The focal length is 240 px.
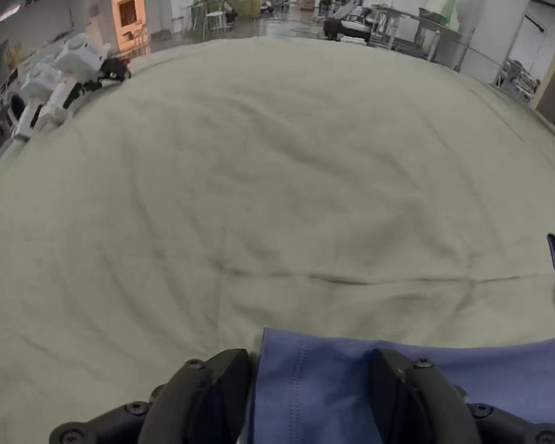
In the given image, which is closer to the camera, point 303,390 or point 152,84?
point 303,390

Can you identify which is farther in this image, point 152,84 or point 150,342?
point 152,84

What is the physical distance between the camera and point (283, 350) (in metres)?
0.10

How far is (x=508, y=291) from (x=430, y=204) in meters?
0.09

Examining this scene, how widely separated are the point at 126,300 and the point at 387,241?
0.16 meters

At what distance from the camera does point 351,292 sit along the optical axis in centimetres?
11.1

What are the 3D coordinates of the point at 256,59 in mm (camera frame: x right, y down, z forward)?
(-50, -307, 384)

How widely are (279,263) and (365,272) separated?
47 mm

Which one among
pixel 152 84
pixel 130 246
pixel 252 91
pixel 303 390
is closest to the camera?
pixel 303 390

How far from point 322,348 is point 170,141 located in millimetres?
212

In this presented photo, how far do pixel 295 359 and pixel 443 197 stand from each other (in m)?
0.16

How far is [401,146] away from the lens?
19.4 centimetres

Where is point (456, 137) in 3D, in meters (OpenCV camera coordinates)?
(0.210, -0.111, 0.221)

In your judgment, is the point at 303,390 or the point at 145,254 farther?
the point at 145,254

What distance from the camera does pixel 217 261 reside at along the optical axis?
4.93 inches

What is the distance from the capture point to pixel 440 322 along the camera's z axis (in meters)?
0.10

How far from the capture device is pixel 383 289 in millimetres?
111

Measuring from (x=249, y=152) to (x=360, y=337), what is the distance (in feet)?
0.50

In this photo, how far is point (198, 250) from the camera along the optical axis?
0.426ft

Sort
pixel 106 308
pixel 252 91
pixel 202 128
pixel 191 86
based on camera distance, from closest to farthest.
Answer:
pixel 106 308
pixel 202 128
pixel 252 91
pixel 191 86

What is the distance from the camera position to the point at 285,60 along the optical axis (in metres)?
0.38

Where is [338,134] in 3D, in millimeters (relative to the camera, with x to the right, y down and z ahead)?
(53, -82, 203)

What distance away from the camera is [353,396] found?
0.09 metres
